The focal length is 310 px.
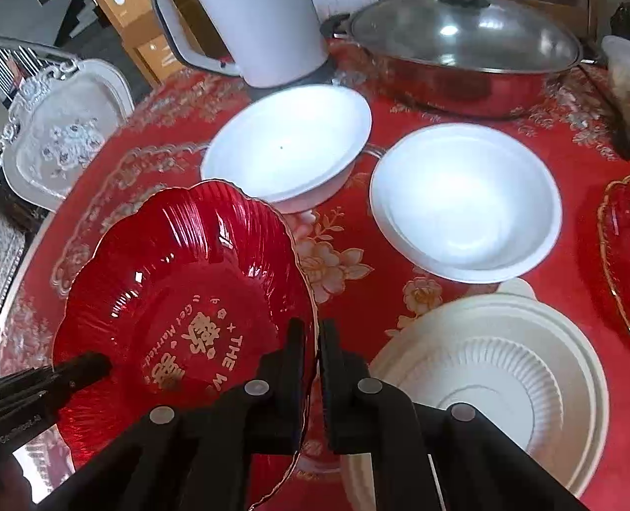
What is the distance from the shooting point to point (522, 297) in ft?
0.45

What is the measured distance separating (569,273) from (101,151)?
2.602ft

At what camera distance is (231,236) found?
7.55 inches

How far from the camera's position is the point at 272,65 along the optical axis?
340 millimetres

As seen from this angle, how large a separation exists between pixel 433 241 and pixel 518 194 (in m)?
0.08

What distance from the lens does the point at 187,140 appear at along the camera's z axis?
400 millimetres

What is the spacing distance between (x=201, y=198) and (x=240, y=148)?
0.384 feet

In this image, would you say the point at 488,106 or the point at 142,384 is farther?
the point at 488,106

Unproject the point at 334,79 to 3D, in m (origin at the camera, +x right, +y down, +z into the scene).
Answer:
(0.028, -0.237, 0.365)

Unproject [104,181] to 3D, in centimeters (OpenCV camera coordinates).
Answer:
(-37.4, -13.0, 44.2)

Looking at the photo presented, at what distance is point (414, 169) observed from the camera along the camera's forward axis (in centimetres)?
21.4

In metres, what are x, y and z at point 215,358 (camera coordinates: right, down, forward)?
(-0.059, 0.062, 0.170)

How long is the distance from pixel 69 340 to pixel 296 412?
0.20 m

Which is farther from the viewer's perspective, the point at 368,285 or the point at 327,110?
the point at 327,110

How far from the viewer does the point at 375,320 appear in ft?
0.67

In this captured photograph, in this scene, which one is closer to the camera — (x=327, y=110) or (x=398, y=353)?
(x=398, y=353)

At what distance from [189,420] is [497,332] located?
162 millimetres

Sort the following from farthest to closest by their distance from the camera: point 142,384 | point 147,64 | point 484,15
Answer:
point 147,64 > point 484,15 > point 142,384

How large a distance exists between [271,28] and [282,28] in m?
0.01

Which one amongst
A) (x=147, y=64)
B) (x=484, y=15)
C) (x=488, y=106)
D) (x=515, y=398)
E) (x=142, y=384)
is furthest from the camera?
(x=147, y=64)

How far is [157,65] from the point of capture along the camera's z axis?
1.00m

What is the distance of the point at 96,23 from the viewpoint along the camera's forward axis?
2.00 meters

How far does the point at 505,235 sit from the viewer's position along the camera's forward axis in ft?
0.65
